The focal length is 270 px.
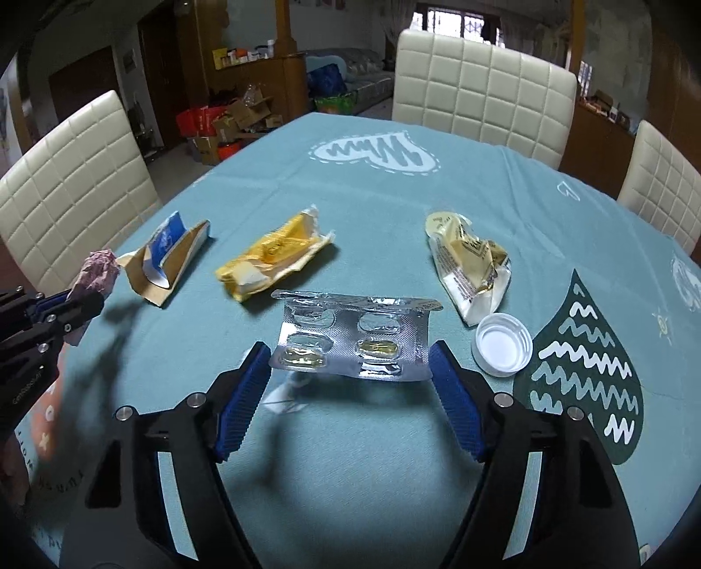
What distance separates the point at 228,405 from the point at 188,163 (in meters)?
2.929

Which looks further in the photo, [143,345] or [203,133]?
[203,133]

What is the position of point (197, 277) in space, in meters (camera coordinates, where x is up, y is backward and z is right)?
(0.003, -0.190, -0.120)

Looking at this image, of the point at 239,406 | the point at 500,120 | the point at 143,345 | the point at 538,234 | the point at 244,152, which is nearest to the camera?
the point at 239,406

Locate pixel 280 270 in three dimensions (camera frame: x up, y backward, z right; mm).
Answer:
(7, -175, -45)

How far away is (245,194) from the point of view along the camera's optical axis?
26.5cm

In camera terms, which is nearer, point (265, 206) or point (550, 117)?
point (265, 206)

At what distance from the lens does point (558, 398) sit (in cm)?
12.1

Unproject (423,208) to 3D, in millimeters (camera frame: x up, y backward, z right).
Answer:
(68, -240, 69)

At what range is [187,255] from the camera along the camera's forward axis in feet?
0.631

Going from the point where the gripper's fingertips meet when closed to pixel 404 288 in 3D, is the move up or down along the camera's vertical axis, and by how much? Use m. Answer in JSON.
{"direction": "up", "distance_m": 0.031}

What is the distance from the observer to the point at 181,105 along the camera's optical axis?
235.5cm

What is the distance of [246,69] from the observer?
5.296 feet

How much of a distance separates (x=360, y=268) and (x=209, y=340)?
116mm

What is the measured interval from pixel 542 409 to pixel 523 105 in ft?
1.834

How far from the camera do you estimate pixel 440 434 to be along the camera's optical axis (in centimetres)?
11.8

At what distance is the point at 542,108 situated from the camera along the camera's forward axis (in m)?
0.357

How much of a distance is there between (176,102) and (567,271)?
3.861 meters

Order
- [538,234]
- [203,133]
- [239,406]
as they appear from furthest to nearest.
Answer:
[203,133], [538,234], [239,406]

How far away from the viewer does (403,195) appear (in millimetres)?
253

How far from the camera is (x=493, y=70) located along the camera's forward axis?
0.363 meters

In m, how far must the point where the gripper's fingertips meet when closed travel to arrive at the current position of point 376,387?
0.026

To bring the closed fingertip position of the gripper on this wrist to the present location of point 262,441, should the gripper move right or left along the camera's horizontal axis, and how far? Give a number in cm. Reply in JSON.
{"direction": "left", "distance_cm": 4.6}

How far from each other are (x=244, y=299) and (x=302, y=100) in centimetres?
222.6

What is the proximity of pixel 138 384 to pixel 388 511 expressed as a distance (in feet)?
0.558

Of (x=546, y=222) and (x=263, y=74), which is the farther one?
(x=263, y=74)

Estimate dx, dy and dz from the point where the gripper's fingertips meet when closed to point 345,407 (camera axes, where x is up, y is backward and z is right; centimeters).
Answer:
(-3.0, -0.2, -0.3)
